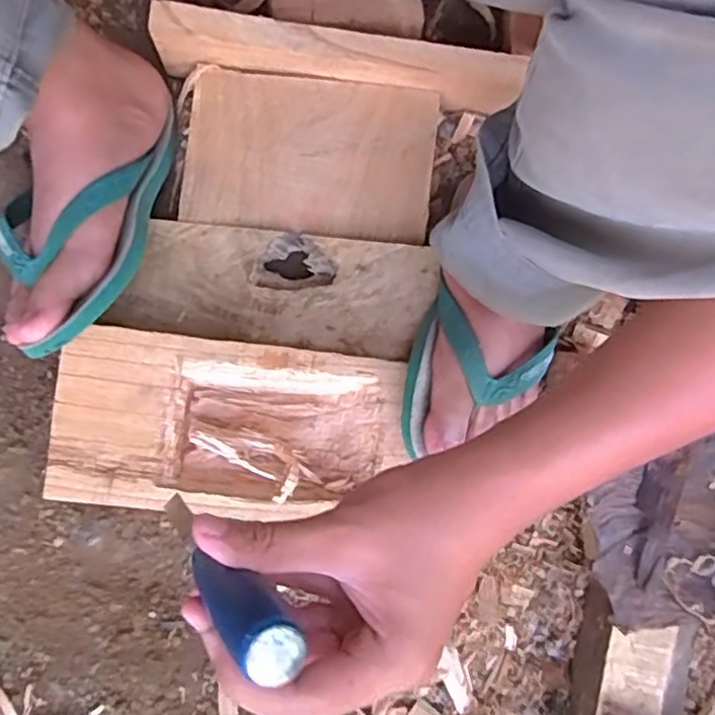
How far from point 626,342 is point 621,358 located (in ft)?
0.035

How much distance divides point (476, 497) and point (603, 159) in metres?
0.141

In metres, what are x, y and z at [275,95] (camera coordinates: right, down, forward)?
(-0.064, -0.205, 0.526)

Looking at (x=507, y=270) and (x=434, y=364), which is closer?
(x=507, y=270)

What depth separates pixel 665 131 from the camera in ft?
0.545

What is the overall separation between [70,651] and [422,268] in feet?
1.199

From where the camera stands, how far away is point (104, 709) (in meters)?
0.451

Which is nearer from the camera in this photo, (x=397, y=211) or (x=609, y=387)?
(x=609, y=387)

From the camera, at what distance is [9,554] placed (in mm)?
474

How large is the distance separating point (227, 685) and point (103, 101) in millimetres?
385

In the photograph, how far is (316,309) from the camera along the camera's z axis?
500 millimetres

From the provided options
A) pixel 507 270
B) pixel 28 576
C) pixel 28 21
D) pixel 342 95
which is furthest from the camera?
pixel 342 95

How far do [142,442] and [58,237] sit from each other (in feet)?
0.478

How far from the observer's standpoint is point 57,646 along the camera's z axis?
46.0 centimetres

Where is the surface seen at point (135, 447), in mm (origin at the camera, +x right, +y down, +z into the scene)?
(-147, 59, 446)

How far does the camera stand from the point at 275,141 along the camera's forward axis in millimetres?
524

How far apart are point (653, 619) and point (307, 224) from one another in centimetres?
36.0

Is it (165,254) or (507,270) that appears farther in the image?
(165,254)

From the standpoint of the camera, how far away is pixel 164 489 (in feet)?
1.454

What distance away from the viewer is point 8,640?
1.506ft

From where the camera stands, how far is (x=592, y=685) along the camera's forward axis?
0.425 meters

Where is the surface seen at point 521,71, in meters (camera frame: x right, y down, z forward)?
(0.124, -0.218, 0.511)

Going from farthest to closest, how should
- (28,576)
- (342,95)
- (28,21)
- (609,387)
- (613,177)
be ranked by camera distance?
(342,95)
(28,576)
(28,21)
(609,387)
(613,177)
